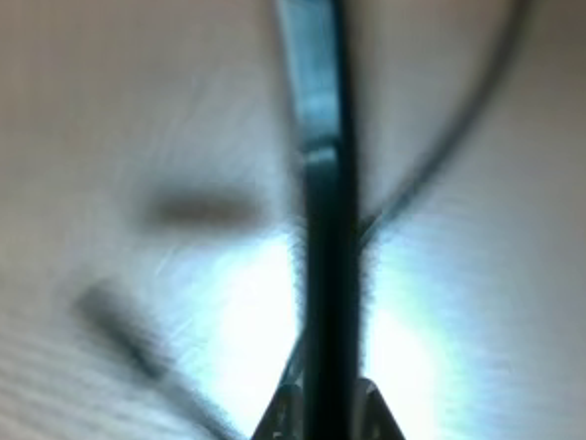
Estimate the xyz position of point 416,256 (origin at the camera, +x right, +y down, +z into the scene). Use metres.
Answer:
(0.036, 0.011, 0.185)

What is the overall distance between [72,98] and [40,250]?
0.054 metres

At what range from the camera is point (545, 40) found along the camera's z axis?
161 mm

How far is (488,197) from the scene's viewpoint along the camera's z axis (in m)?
0.176

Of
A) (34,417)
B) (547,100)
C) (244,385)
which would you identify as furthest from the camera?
(34,417)

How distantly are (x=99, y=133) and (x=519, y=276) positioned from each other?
0.132 meters

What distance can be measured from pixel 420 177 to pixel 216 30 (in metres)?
0.071

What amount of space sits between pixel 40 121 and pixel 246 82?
2.73 inches

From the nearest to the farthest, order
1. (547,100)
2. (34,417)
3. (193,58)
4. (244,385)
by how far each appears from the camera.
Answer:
(547,100) → (193,58) → (244,385) → (34,417)

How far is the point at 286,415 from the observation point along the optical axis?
3.33 inches

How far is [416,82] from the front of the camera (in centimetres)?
17.2

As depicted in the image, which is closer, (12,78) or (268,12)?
(268,12)

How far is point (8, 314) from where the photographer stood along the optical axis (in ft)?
0.748

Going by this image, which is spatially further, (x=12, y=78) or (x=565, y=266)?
(x=12, y=78)

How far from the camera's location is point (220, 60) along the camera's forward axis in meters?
0.184

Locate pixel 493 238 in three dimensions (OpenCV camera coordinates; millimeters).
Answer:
(56, 5, 178)

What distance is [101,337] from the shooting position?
8.69 inches

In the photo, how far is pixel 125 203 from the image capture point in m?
0.204

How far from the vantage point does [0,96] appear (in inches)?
8.04

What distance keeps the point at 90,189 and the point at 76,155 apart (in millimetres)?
11

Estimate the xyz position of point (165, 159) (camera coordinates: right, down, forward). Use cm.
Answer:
(-3.9, -1.8, 19.6)

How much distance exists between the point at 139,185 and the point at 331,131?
0.208 feet

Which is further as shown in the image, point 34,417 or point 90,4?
point 34,417
